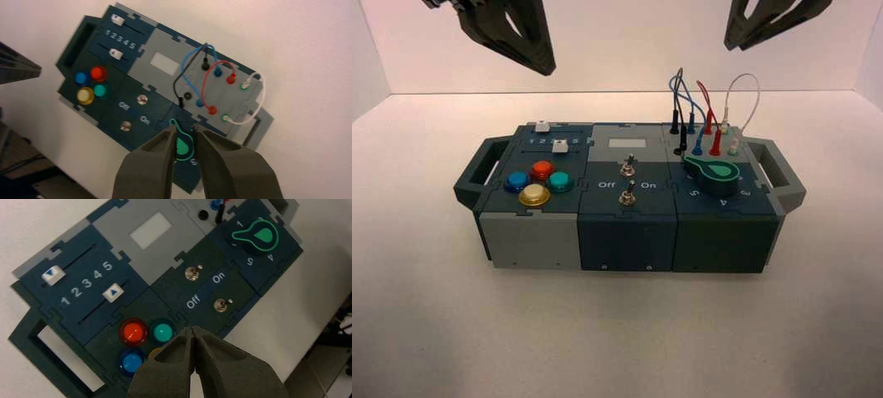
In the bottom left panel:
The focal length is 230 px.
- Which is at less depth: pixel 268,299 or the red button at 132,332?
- The red button at 132,332 is in front.
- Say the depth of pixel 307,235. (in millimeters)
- 419 mm from the camera.
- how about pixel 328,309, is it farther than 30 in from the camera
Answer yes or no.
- No
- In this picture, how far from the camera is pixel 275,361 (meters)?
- 0.383 m, roughly.
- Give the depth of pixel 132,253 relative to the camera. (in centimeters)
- Pixel 132,253 sits about 27.3 cm away.
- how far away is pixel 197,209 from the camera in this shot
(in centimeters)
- Looks like 29.5 cm.
